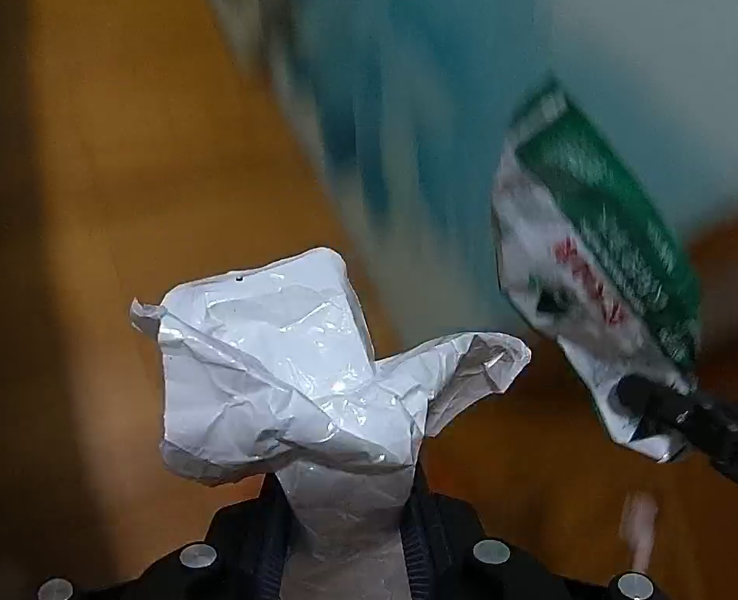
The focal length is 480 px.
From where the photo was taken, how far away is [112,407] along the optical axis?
1.815 ft

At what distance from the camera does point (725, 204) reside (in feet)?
1.156

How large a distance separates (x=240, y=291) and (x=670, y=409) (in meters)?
0.223

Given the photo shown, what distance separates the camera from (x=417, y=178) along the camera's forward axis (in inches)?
26.73

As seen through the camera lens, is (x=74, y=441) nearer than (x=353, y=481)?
No

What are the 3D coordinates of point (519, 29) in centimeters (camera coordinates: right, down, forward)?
(17.5, -31.6, 47.3)

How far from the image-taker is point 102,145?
2.349 ft

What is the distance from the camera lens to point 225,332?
0.098 m

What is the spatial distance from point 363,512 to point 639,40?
19.21 inches

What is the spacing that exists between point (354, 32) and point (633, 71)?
1.499 feet

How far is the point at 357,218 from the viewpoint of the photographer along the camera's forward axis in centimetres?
82.3

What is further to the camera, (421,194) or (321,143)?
(321,143)

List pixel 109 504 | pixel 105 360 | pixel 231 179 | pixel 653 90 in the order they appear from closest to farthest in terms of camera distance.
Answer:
1. pixel 653 90
2. pixel 109 504
3. pixel 105 360
4. pixel 231 179

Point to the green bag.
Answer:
[598, 260]

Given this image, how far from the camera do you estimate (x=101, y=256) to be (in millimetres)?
635

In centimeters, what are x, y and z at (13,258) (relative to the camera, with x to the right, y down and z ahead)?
(-52.3, -7.8, 56.7)

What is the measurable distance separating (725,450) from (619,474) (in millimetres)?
905

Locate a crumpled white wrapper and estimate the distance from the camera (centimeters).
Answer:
(296,384), 9.7 centimeters

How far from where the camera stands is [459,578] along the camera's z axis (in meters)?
0.074
